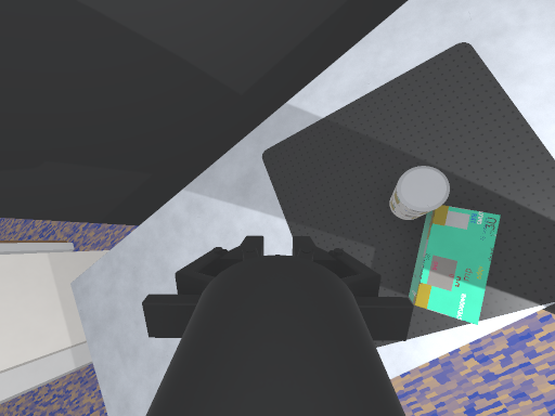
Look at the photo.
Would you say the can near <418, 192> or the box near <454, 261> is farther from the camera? The box
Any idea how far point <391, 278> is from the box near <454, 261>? 9.9 centimetres
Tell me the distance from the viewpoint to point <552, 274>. 33.1 centimetres
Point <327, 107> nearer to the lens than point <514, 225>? No
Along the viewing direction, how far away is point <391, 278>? 39.8 centimetres
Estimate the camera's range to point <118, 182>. 75.4 centimetres
